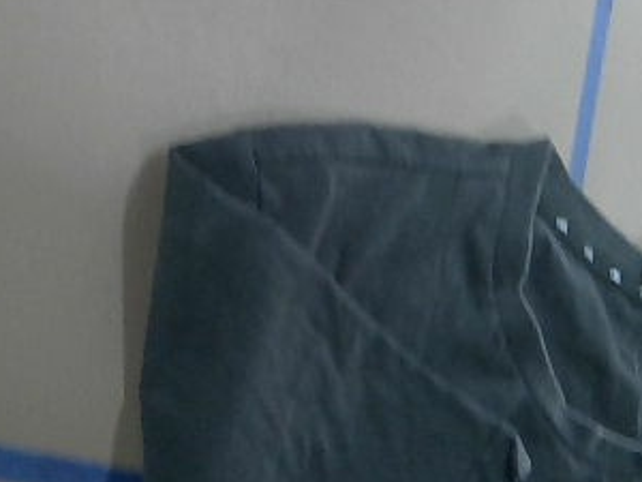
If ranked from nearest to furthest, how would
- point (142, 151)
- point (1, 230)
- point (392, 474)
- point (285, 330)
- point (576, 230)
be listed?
point (1, 230) < point (142, 151) < point (285, 330) < point (392, 474) < point (576, 230)

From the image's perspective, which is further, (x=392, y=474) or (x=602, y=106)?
(x=602, y=106)

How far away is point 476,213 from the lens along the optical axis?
1.284ft

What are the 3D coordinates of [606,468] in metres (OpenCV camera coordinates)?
(0.123, 0.098, 0.434)

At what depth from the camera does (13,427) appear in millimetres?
286

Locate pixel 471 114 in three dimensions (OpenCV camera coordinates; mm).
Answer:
(60, -51, 398)

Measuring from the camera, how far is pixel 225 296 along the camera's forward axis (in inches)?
12.58

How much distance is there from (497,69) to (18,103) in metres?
0.202

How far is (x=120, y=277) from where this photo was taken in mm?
306

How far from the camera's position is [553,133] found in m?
0.426

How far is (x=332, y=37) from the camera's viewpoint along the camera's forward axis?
1.172 feet

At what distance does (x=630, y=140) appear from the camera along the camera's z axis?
457 mm

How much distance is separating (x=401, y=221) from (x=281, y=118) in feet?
0.202

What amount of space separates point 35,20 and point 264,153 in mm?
85

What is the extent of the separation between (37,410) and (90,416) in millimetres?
17

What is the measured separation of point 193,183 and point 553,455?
0.200 metres

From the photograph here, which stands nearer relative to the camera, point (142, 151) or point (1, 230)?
point (1, 230)

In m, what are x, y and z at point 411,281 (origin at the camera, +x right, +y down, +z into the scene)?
(0.034, 0.015, 0.373)

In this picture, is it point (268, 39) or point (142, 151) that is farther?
point (268, 39)

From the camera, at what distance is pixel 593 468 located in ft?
1.408

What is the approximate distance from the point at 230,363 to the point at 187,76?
94 mm

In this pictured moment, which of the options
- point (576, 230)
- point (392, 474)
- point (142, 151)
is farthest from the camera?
point (576, 230)

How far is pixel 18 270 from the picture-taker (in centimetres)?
28.7
